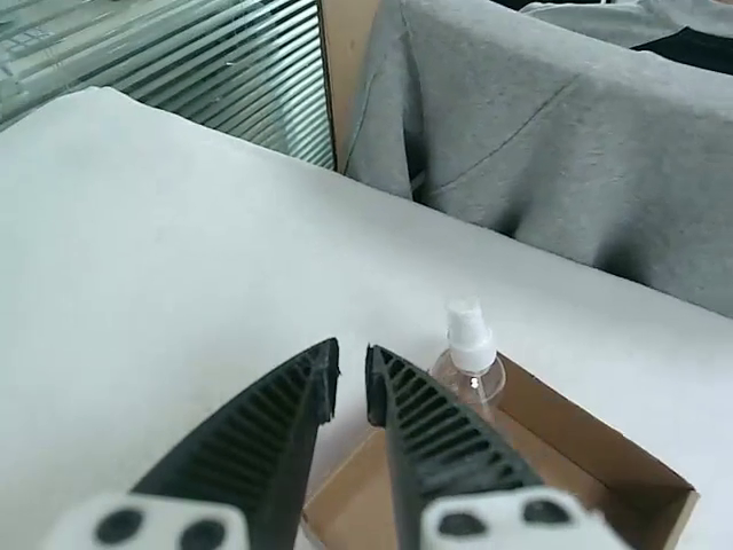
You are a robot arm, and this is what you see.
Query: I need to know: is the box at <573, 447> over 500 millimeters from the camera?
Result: nope
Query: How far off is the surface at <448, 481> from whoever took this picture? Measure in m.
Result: 0.086
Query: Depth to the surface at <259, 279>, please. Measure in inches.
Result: 18.2
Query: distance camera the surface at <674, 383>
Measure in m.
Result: 0.383
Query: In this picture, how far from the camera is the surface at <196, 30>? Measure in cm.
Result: 86.1
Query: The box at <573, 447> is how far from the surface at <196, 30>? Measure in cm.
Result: 85.4
